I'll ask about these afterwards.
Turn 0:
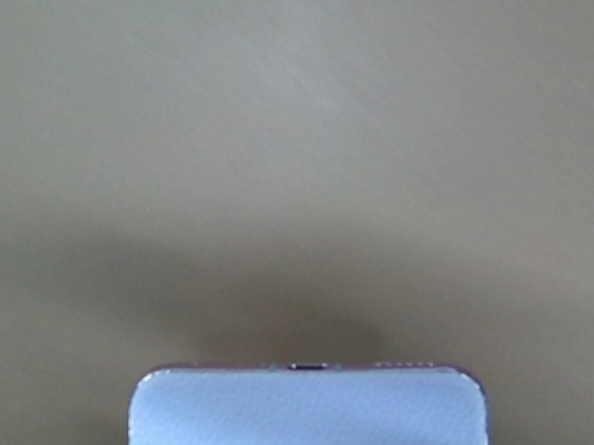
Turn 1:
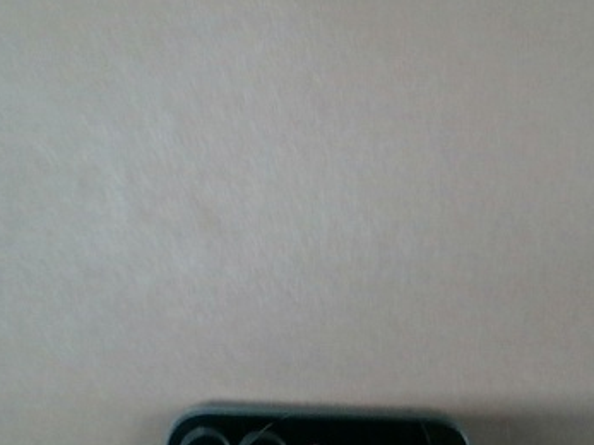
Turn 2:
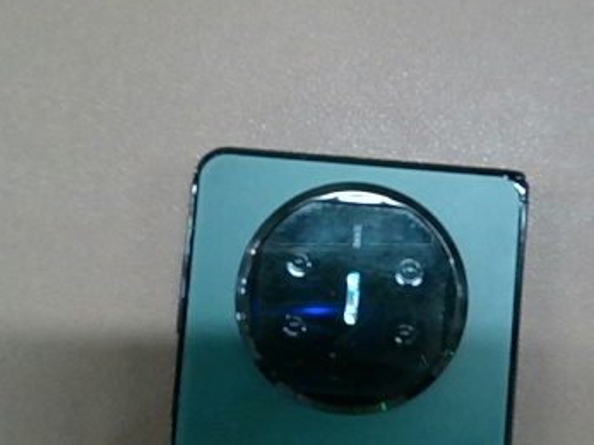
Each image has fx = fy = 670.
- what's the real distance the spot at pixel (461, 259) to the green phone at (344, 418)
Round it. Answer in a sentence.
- The actual distance between the spot at pixel (461, 259) and the green phone at (344, 418) is close to 4cm.
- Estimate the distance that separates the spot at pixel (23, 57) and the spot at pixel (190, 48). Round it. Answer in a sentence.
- Going straight from the spot at pixel (23, 57) to the spot at pixel (190, 48) covers 4cm.
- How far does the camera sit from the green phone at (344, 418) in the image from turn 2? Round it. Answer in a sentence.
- Looking through the camera, the green phone at (344, 418) in the image from turn 2 is about 13cm away.
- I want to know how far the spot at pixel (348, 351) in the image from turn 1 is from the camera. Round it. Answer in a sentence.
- Relative to the camera, the spot at pixel (348, 351) in the image from turn 1 sits at a depth of 17cm.
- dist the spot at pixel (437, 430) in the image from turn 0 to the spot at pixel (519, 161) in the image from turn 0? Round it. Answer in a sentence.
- From the spot at pixel (437, 430) in the image from turn 0 to the spot at pixel (519, 161) in the image from turn 0 it is 12cm.
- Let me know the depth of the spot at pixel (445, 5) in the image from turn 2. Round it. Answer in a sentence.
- From the lens, the spot at pixel (445, 5) in the image from turn 2 is about 15cm away.
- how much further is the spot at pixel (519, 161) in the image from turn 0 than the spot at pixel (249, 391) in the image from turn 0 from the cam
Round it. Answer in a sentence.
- The depth of the spot at pixel (519, 161) in the image from turn 0 exceeds that of the spot at pixel (249, 391) in the image from turn 0 by 9cm.
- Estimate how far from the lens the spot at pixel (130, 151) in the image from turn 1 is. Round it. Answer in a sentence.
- The estimated depth of the spot at pixel (130, 151) in the image from turn 1 from the camera is 18cm.
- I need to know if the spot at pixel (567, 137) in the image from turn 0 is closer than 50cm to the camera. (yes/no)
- yes
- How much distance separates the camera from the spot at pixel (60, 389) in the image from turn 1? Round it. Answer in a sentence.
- Looking through the camera, the spot at pixel (60, 389) in the image from turn 1 is about 17cm away.
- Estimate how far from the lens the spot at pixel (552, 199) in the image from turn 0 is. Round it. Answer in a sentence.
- The spot at pixel (552, 199) in the image from turn 0 lies at roughly 23cm from the camera.
